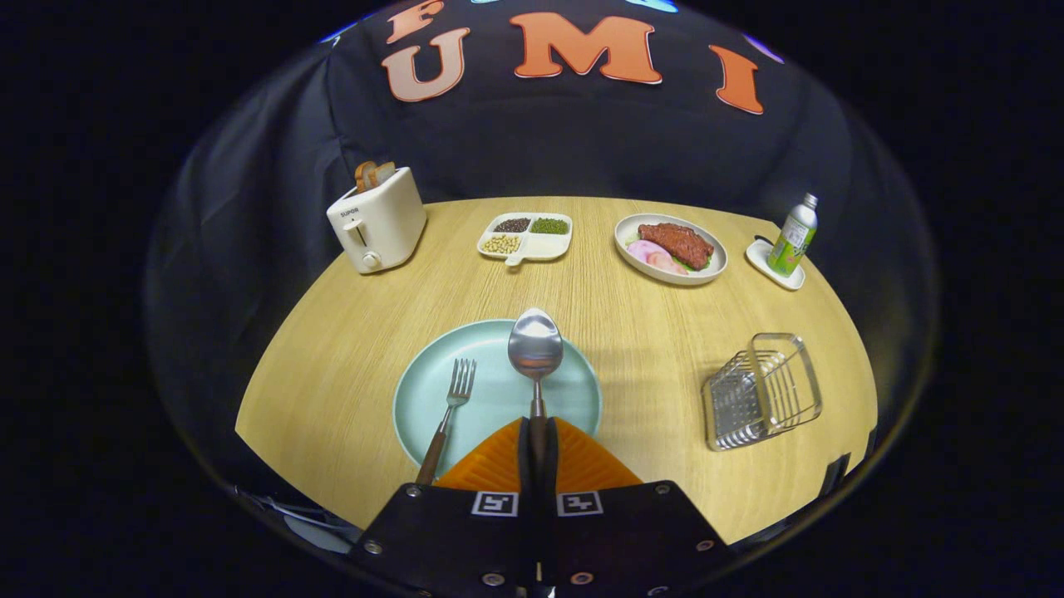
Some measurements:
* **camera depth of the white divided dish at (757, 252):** 40 centimetres
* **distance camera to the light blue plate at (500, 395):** 25 centimetres
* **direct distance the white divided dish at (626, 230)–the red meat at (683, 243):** 11 centimetres
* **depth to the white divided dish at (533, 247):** 44 centimetres
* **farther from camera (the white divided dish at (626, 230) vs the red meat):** the white divided dish
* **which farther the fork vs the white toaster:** the white toaster
